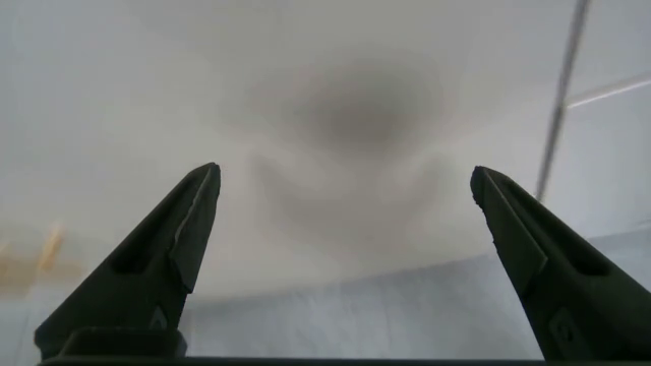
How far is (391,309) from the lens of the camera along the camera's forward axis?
65.4 centimetres

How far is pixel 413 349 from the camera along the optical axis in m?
0.610

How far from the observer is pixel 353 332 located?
67.7cm

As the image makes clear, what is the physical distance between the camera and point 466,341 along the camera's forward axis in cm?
56.9

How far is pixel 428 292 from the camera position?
2.066 feet

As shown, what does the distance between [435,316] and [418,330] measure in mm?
42

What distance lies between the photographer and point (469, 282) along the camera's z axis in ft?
1.961

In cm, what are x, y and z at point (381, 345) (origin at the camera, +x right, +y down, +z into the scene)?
(11.2, 31.5, 64.0)

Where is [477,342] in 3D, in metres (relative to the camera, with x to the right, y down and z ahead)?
(0.261, 0.271, 0.561)

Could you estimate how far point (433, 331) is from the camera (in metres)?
0.600

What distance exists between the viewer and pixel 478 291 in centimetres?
58.4

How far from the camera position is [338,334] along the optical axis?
2.268 feet

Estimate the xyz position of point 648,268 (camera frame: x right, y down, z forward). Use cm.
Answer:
(46.7, 12.5, 47.6)
